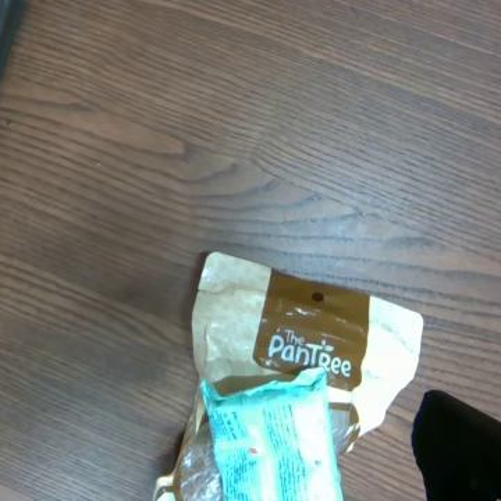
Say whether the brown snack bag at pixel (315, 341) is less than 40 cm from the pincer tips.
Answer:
Yes.
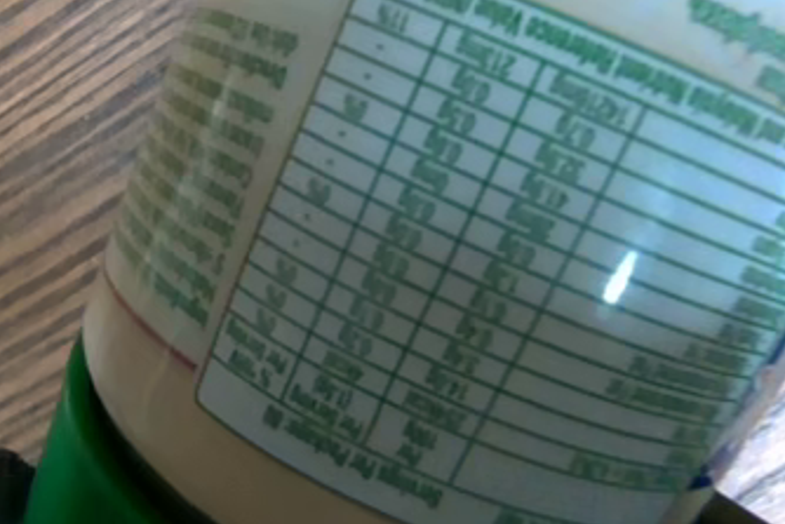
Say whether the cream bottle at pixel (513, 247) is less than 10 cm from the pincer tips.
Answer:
Yes.
